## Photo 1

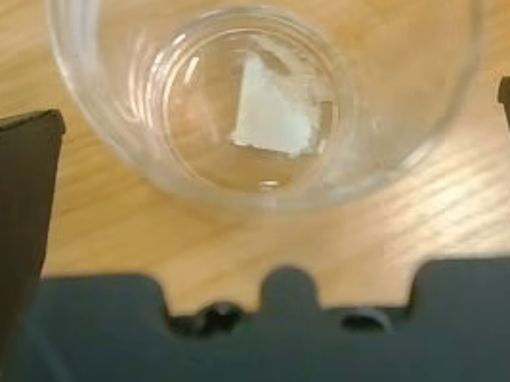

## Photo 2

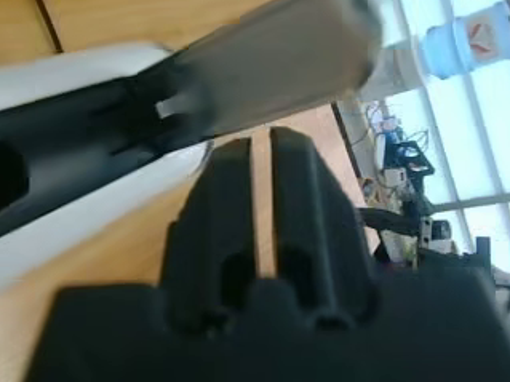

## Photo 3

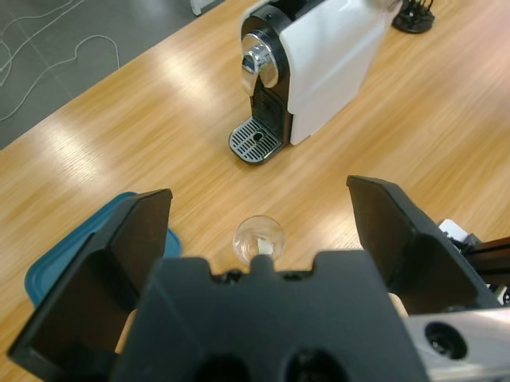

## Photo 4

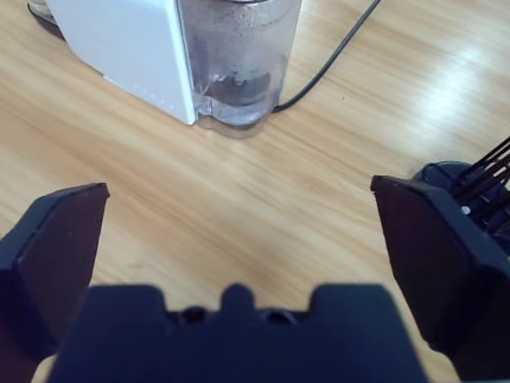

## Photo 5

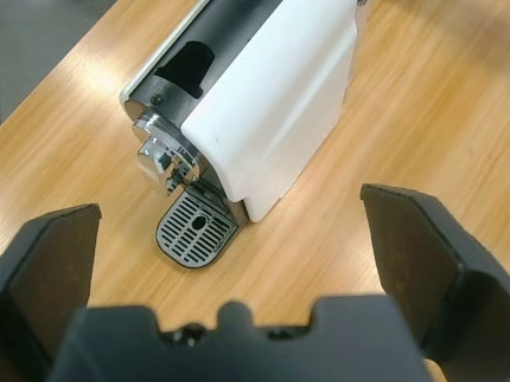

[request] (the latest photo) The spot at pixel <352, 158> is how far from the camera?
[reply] I'd estimate 0.451m.
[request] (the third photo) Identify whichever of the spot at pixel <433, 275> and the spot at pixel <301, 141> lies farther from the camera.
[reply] The spot at pixel <301, 141> is the more distant one.
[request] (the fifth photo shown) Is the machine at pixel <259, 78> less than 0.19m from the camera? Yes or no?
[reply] No.
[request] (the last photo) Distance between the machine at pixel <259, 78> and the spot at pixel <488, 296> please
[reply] Roughly 0.215m in a straight line.
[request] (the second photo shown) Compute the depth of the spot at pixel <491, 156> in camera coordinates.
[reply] Looks like 2.395m.
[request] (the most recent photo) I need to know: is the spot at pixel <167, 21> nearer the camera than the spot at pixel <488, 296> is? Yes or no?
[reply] No.
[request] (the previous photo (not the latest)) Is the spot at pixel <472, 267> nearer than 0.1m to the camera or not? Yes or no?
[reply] Yes.
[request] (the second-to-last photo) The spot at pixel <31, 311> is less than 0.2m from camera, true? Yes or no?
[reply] Yes.
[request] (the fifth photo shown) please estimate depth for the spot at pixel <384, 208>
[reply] Estimated at 0.111m.
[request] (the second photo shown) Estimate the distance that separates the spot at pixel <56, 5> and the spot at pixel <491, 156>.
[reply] Looks like 2.362m.
